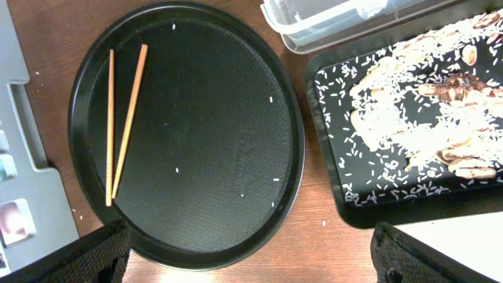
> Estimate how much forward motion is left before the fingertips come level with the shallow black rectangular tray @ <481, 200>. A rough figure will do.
13 cm
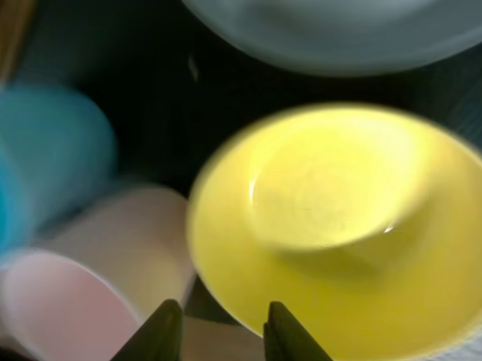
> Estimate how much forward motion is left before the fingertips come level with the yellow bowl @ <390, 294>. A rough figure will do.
6 cm
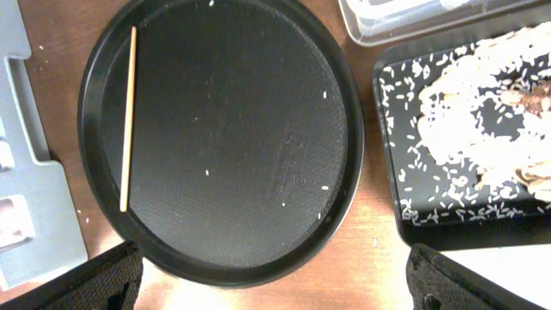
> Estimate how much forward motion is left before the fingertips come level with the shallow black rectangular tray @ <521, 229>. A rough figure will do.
13 cm
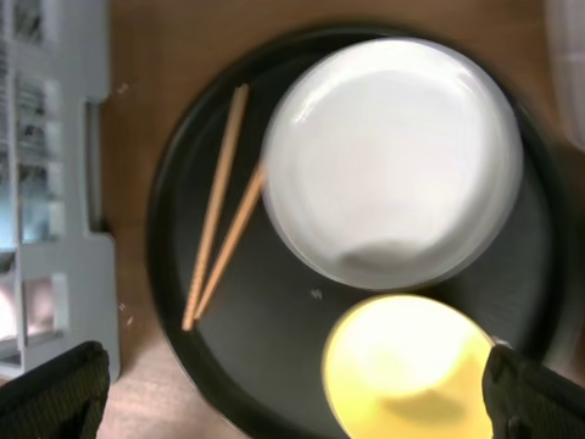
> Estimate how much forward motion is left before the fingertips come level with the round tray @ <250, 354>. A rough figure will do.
21 cm
